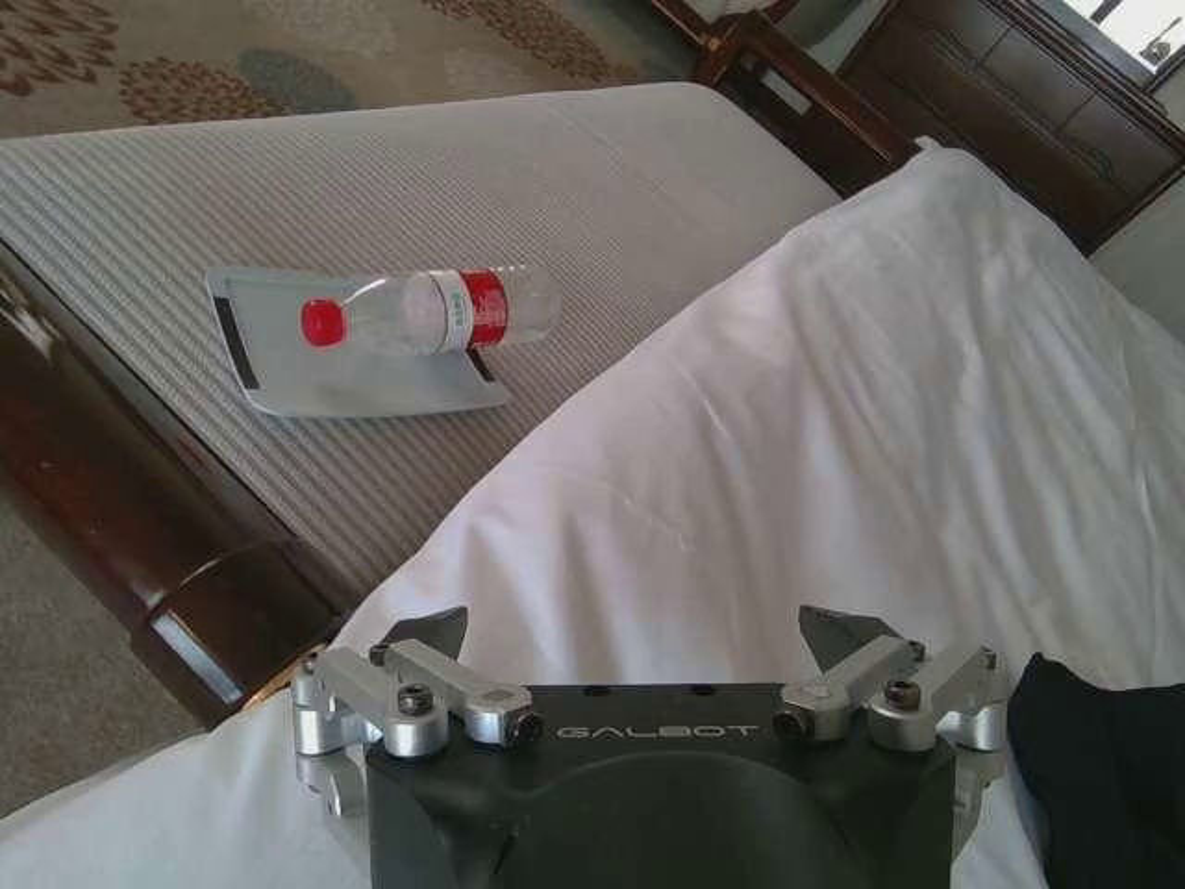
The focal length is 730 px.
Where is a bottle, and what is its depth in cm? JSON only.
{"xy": [410, 313], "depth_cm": 53.7}
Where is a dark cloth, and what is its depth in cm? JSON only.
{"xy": [1100, 754], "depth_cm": 34.7}
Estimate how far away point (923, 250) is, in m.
0.859
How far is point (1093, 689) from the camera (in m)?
0.388
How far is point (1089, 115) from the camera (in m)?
2.403
